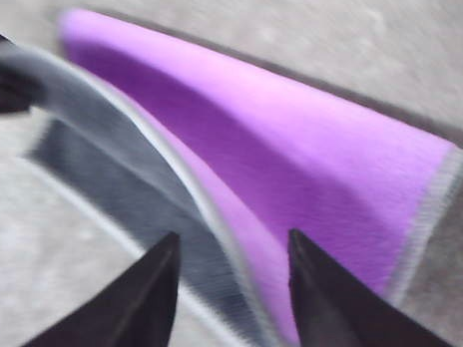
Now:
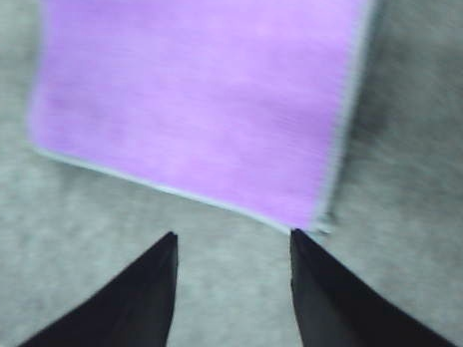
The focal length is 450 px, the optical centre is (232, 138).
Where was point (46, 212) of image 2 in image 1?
[12, 280]
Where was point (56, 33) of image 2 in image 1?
hidden
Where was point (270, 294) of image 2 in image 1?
out of view
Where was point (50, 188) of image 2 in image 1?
[22, 254]
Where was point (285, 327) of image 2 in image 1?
out of view
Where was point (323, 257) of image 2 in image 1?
on the gripper
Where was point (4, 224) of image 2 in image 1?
out of view
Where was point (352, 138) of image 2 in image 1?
hidden
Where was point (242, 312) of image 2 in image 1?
out of view
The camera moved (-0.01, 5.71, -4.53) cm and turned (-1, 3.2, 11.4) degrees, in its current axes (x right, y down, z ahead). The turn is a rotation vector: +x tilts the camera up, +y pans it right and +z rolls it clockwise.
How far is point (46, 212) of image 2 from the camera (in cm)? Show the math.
In image 1: (12, 280)
Lens distortion: small
Without the rotation = (12, 280) rotated by (1, -3.2, -11.4) degrees = (14, 319)
Disparity in y = 319 - 212 = 107 px
Pixels from centre = 319 - 138 = 181 px
Depth = (focal length * move down - pixels from centre * move ahead) / disparity = (450 * 5.71 - 181 * (-4.53)) / 107 = (2569.5 - (-819.93)) / 107 = 3389.43 / 107 = 31.7 cm
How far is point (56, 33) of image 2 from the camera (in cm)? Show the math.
In image 1: hidden, so can't triangulate
Estimated depth: about 30.0 cm
